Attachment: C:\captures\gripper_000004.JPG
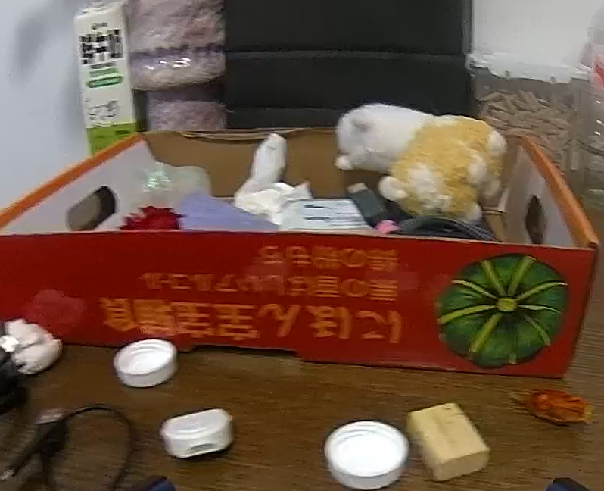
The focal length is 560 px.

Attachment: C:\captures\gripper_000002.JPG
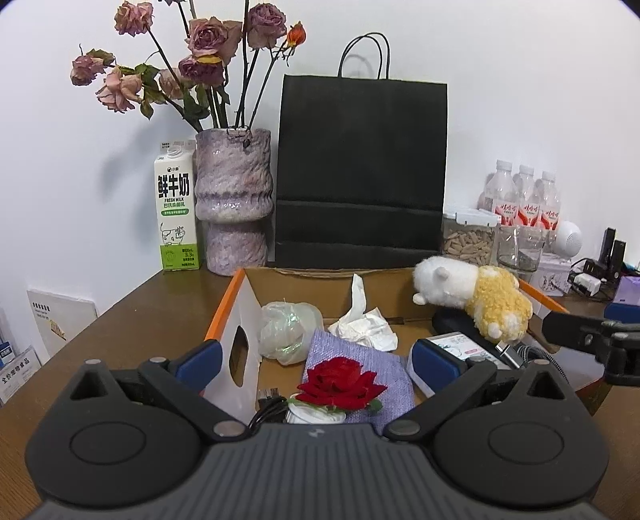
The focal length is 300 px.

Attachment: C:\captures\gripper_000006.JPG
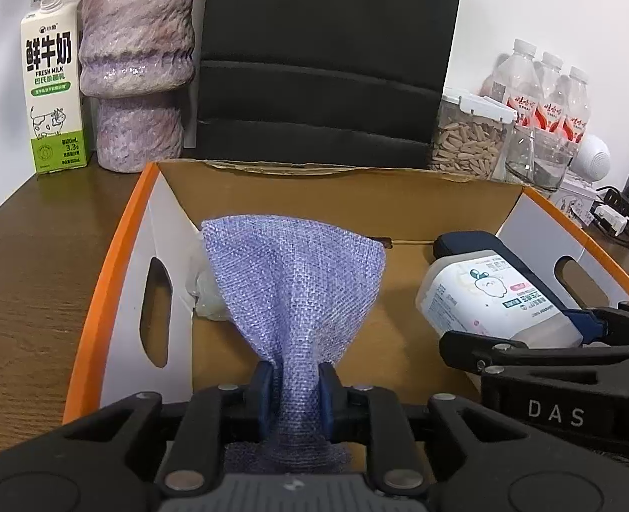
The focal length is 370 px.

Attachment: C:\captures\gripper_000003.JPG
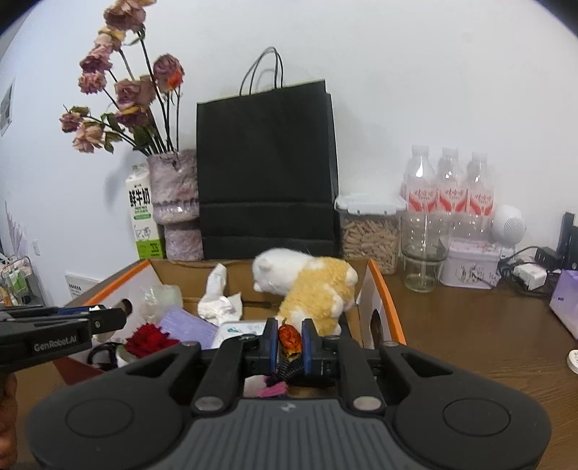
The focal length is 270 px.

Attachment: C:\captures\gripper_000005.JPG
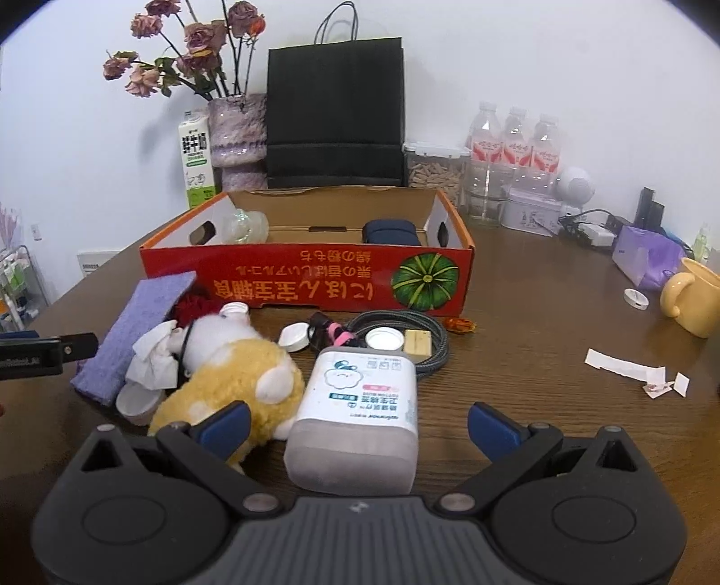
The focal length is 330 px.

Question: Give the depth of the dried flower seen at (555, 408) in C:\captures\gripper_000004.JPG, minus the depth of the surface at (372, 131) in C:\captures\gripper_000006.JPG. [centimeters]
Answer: -17.5 cm

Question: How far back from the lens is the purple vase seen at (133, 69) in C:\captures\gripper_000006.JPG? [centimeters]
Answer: 30.9 cm

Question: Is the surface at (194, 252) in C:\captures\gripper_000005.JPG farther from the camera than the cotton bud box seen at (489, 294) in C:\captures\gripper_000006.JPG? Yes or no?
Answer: yes

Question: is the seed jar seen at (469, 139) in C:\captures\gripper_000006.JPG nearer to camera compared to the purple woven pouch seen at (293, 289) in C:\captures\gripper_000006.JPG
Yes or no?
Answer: no

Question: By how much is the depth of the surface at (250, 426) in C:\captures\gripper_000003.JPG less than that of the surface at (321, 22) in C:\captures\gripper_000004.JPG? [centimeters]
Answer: 50.1 cm

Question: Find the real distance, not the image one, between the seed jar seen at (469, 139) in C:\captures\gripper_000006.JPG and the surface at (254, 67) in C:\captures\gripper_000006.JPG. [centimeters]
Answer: 25.7 cm

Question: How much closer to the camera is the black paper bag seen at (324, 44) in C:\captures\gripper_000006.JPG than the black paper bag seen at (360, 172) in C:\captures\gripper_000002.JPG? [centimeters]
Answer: 9.1 cm

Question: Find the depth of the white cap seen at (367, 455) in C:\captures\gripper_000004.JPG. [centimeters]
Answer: 20.2 cm

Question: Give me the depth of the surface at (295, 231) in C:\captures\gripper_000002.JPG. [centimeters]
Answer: 45.5 cm

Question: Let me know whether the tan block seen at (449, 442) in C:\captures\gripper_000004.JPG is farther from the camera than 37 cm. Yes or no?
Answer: no

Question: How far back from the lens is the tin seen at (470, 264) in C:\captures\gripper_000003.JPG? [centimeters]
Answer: 36.9 cm

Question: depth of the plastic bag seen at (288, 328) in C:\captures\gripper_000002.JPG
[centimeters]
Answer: 25.0 cm

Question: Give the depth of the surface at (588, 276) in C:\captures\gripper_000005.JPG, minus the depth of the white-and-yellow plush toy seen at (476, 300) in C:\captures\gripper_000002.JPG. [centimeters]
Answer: 13.4 cm

